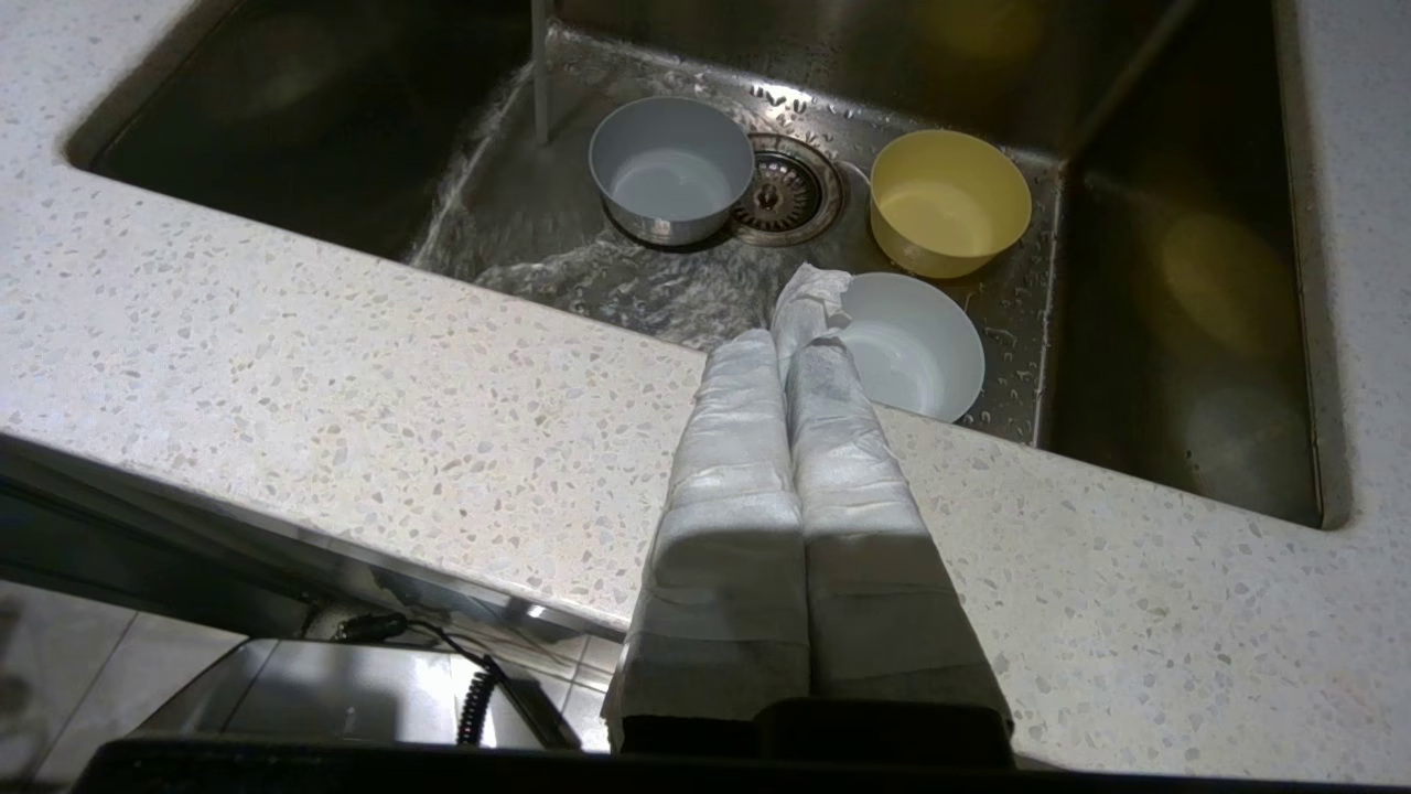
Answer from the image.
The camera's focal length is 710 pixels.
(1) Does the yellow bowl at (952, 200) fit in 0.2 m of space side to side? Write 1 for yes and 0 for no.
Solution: 1
